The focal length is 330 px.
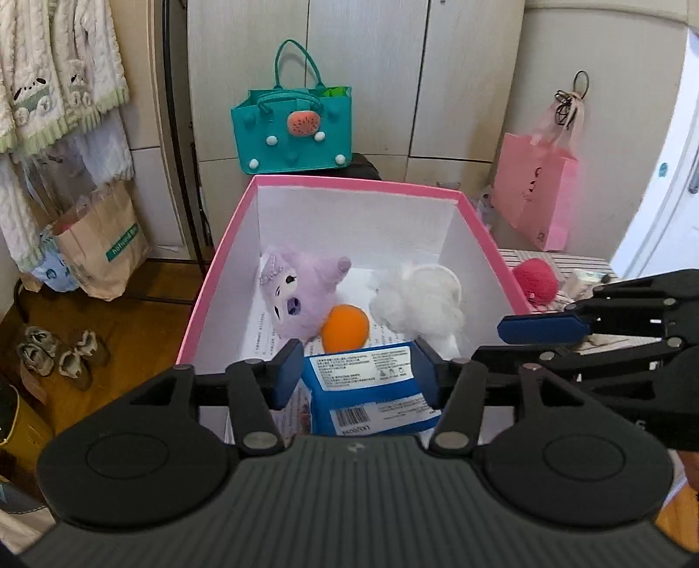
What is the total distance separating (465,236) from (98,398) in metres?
1.182

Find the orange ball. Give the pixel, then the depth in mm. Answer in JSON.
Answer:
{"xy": [345, 328], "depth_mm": 262}

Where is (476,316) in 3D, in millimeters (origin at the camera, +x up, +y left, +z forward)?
(-39, -104, 261)

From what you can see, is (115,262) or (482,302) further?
(115,262)

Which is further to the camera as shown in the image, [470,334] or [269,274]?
[269,274]

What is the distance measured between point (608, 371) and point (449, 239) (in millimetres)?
243

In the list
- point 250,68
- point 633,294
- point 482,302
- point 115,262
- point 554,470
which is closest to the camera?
point 554,470

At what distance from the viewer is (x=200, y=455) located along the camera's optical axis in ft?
0.167

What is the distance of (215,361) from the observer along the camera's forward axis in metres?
0.188

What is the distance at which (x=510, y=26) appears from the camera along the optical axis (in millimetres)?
756

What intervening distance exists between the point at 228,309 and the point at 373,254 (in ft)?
0.573

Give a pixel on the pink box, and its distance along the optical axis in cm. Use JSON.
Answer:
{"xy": [227, 245], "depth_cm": 21.7}

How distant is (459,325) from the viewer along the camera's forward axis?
28.2cm

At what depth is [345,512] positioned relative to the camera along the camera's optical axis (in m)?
0.041

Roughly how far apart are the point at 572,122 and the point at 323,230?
767 millimetres

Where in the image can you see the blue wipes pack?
(371, 388)

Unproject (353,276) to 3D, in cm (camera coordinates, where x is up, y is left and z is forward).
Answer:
(-0.6, 0.0, 35.3)

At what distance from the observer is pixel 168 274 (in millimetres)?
1243

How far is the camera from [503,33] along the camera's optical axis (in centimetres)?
77.5

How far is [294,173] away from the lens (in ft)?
2.757
